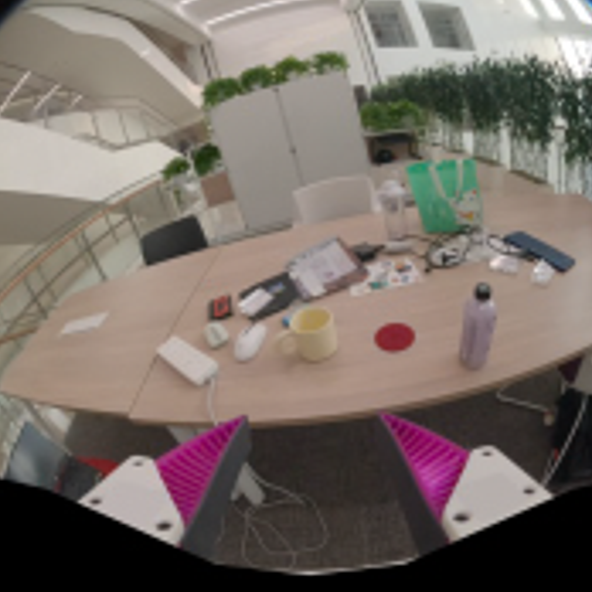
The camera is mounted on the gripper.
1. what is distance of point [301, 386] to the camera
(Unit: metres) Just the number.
0.591
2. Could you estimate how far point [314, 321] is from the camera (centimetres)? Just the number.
67.0
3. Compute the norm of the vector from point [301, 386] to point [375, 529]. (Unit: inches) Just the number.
40.2
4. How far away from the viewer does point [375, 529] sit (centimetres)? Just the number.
99.7
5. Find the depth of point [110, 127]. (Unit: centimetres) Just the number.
375.0
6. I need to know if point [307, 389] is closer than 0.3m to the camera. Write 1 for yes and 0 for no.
0
